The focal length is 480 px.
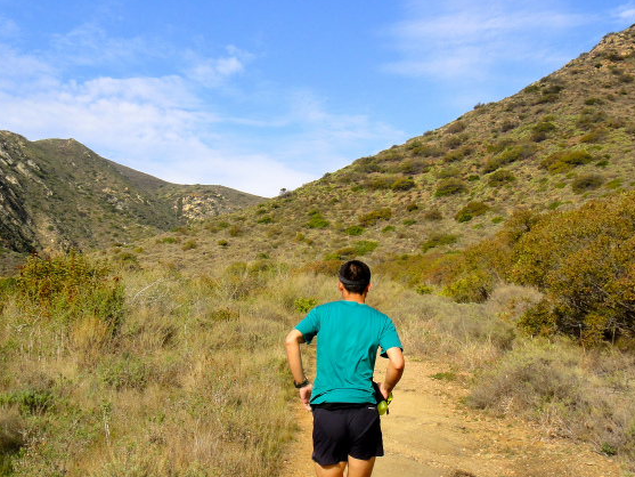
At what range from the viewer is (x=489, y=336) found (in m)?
9.33

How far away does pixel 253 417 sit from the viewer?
5444 mm

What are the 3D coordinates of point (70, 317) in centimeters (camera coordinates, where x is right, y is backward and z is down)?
(-418, -768, 134)

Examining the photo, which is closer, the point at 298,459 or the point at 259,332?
the point at 298,459

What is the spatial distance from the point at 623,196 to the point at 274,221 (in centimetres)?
3041

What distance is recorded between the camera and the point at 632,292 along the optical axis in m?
6.87

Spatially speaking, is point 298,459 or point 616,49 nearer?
point 298,459

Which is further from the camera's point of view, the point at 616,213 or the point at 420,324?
the point at 420,324

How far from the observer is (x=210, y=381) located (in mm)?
6266

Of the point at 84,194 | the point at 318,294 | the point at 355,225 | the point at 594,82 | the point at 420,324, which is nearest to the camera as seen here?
the point at 420,324

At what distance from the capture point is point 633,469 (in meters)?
4.47

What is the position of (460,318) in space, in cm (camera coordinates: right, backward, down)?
(317, -1102, 183)

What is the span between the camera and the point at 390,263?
24556 mm

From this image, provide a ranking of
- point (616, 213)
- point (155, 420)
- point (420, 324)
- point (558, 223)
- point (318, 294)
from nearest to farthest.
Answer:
point (155, 420) → point (616, 213) → point (558, 223) → point (420, 324) → point (318, 294)

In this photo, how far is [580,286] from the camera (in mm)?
7962

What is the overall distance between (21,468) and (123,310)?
196 inches

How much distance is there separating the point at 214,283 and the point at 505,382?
375 inches

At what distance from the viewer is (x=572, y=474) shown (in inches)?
186

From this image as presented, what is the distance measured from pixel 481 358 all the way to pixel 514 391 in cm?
216

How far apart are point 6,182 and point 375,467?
67505 millimetres

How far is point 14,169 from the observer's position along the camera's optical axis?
210ft

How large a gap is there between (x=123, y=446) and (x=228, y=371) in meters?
3.07

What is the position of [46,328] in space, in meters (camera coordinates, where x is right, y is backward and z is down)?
(-4.28, -7.13, 1.41)
